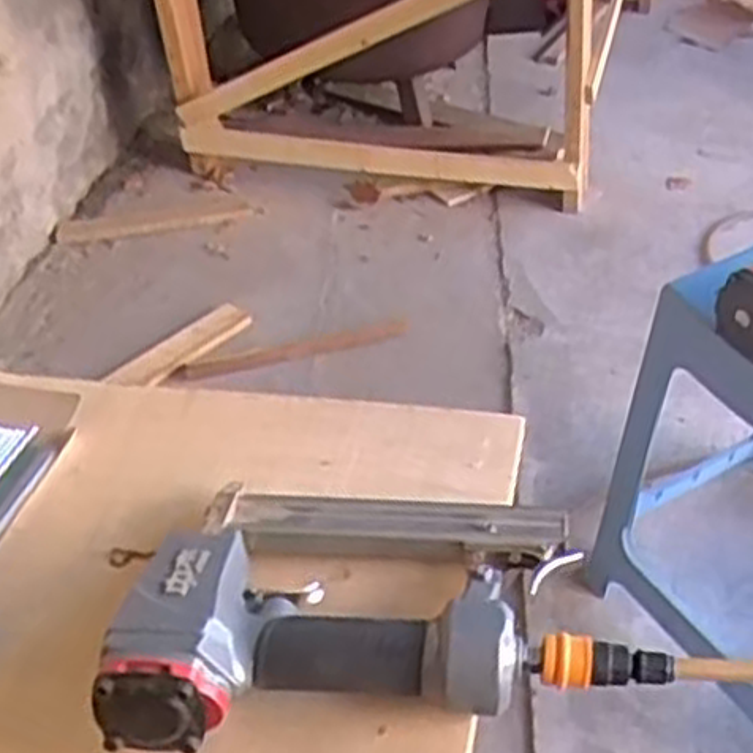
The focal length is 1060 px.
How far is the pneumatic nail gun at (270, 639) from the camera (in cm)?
56.4
